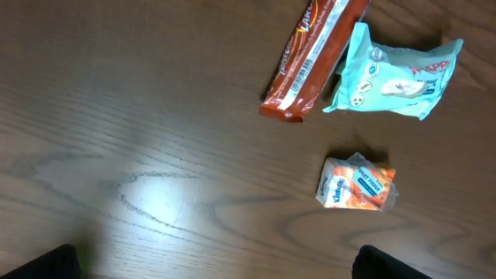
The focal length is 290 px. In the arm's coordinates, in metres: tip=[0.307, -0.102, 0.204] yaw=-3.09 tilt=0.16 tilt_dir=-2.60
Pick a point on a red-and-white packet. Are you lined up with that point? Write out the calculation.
Red-and-white packet: pixel (320, 36)
Spot straight below the gripper: (184, 115)
Gap right in the picture ~ 0.122 m
Gap up in the picture ~ 0.075 m
Picture right, in the arm's axes = (cos(yaw), sin(yaw)) = (cos(-3.09), sin(-3.09)) = (-0.999, -0.052)
Picture up, in the arm's axes = (-sin(yaw), cos(yaw)) = (0.052, -0.999)
Move = gap right * picture right + gap up * picture up = 0.122 * (-0.999, -0.052) + 0.075 * (0.052, -0.999) = (-0.118, -0.081) m
New position = tip + move = (0.307, -0.102) + (-0.118, -0.081) = (0.189, -0.183) m
Length of the move = sqrt((-0.118)**2 + (-0.081)**2) = 0.143 m
Lined up (within 0.02 m)? 0.143 >= 0.02, so no
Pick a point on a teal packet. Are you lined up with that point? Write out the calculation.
Teal packet: pixel (394, 79)
Spot straight below the gripper: (184, 115)
Gap right in the picture ~ 0.187 m
Gap up in the picture ~ 0.041 m
Picture right, in the arm's axes = (cos(yaw), sin(yaw)) = (cos(-3.09), sin(-3.09)) = (-0.999, -0.052)
Picture up, in the arm's axes = (-sin(yaw), cos(yaw)) = (0.052, -0.999)
Move = gap right * picture right + gap up * picture up = 0.187 * (-0.999, -0.052) + 0.041 * (0.052, -0.999) = (-0.185, -0.051) m
New position = tip + move = (0.307, -0.102) + (-0.185, -0.051) = (0.122, -0.153) m
Length of the move = sqrt((-0.185)**2 + (-0.051)**2) = 0.192 m
Lined up (within 0.02 m)? 0.192 >= 0.02, so no
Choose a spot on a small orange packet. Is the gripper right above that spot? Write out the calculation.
Small orange packet: pixel (356, 186)
Spot straight below the gripper: (184, 115)
Gap right in the picture ~ 0.183 m
Gap up in the picture ~ -0.076 m
Picture right, in the arm's axes = (cos(yaw), sin(yaw)) = (cos(-3.09), sin(-3.09)) = (-0.999, -0.052)
Picture up, in the arm's axes = (-sin(yaw), cos(yaw)) = (0.052, -0.999)
Move = gap right * picture right + gap up * picture up = 0.183 * (-0.999, -0.052) + (-0.076) * (0.052, -0.999) = (-0.187, 0.066) m
New position = tip + move = (0.307, -0.102) + (-0.187, 0.066) = (0.120, -0.036) m
Length of the move = sqrt((-0.187)**2 + 0.066**2) = 0.198 m
Lined up (within 0.02 m)? 0.198 >= 0.02, so no
